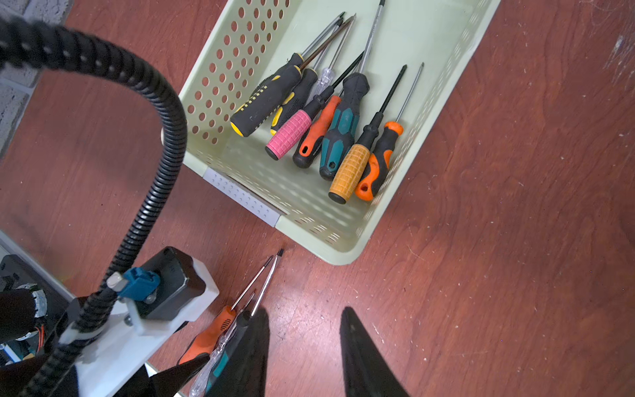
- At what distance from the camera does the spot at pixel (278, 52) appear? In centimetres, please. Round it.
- about 29 cm
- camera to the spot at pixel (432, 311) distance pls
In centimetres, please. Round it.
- about 22 cm
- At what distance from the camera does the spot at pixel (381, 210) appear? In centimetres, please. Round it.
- about 16 cm
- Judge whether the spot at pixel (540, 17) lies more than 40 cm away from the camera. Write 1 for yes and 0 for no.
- 0
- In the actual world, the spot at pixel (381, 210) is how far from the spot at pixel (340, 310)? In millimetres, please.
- about 130 mm
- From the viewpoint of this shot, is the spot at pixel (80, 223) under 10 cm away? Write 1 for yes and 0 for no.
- 0
